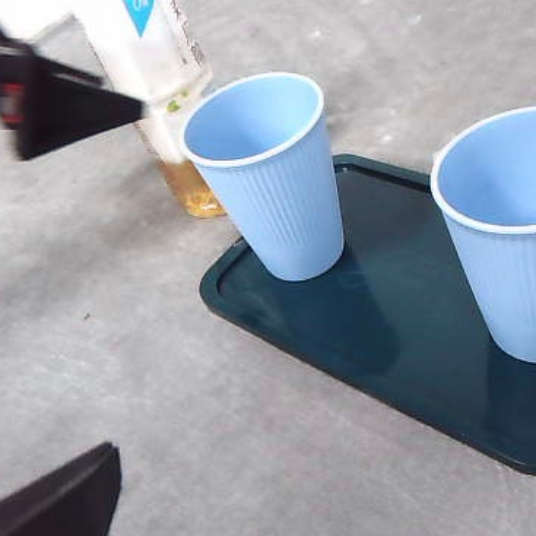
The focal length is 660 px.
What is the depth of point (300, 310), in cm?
41.1
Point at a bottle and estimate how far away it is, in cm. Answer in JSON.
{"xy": [127, 9], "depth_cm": 38.7}
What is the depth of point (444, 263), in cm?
40.6
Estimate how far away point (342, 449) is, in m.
0.34
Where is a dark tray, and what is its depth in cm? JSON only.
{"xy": [390, 320], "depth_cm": 38.7}
